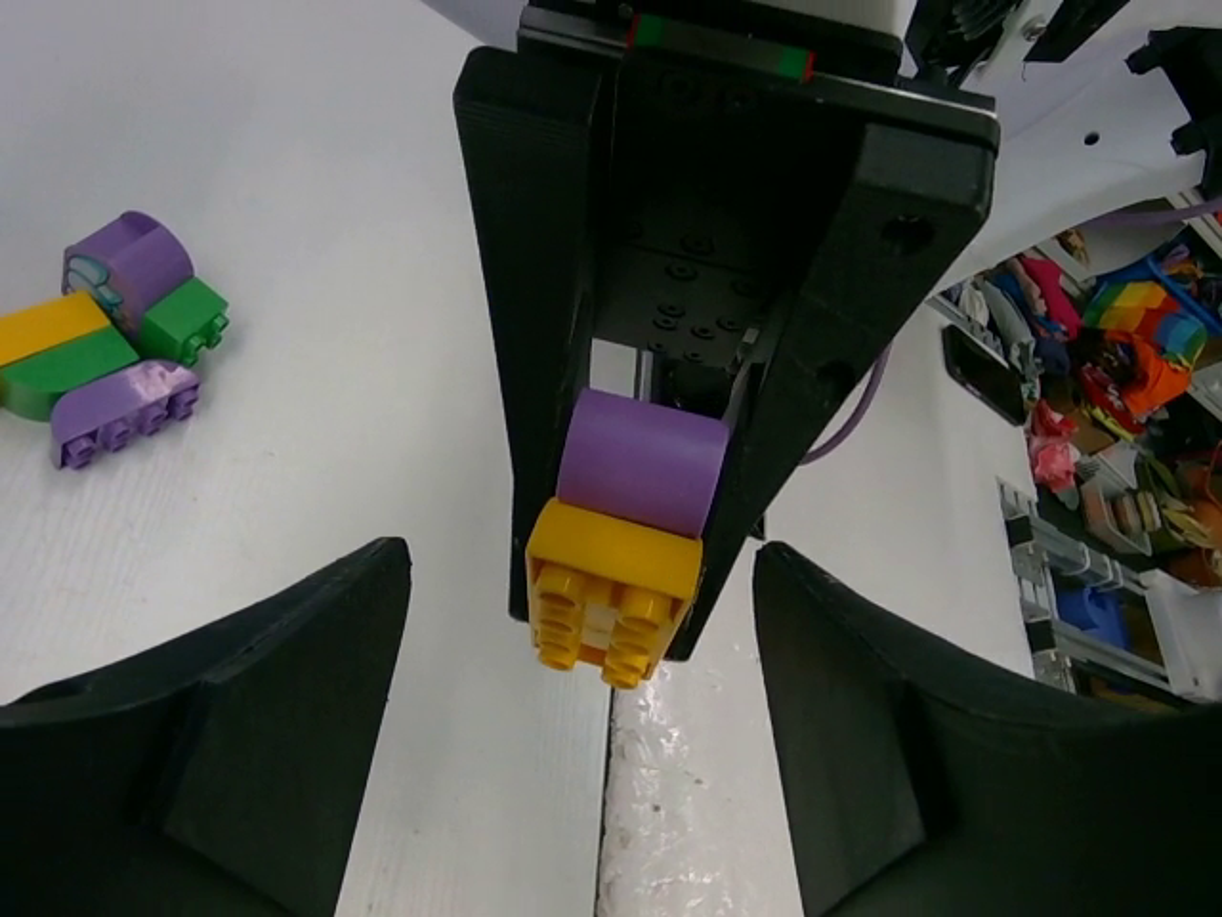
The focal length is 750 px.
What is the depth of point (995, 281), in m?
2.456
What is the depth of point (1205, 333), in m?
2.615
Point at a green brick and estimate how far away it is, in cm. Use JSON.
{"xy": [188, 323], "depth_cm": 32.7}
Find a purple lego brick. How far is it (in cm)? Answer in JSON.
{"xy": [642, 463], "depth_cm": 14.7}
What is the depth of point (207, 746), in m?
0.076
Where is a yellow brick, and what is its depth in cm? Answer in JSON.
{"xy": [35, 329], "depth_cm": 30.4}
